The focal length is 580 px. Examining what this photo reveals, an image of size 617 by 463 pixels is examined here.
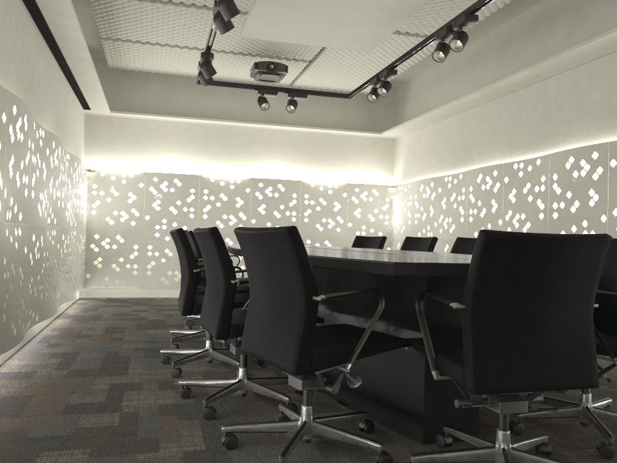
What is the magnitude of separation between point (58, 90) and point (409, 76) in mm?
3937

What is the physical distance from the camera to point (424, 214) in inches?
257

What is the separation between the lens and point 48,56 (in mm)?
4215

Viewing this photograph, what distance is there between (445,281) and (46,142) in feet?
9.96

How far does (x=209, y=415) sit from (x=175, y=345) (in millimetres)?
1382

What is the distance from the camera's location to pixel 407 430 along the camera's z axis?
2.11 meters

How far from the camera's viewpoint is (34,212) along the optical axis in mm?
3526

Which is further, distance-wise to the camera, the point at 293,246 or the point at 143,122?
the point at 143,122

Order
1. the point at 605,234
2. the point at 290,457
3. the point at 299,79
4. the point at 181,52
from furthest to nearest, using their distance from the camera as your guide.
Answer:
the point at 299,79
the point at 181,52
the point at 290,457
the point at 605,234

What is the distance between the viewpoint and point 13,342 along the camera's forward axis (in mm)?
3050

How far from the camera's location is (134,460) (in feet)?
6.06

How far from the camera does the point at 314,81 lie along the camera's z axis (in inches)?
256

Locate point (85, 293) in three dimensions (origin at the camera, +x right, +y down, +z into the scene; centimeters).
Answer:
(-247, 68, 643)

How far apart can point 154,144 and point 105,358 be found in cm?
376

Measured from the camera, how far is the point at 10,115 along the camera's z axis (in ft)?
9.56

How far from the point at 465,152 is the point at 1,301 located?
14.1ft

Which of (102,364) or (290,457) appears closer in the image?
(290,457)

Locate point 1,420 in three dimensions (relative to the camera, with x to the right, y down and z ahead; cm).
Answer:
(-116, 72, 221)

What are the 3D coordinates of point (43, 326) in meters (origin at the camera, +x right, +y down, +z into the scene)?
(-1.97, 0.70, 4.33)

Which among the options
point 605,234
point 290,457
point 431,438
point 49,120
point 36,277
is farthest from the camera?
point 49,120

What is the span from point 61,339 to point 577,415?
3172 millimetres

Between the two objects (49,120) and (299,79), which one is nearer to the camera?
(49,120)

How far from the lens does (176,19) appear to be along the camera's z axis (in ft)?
15.7
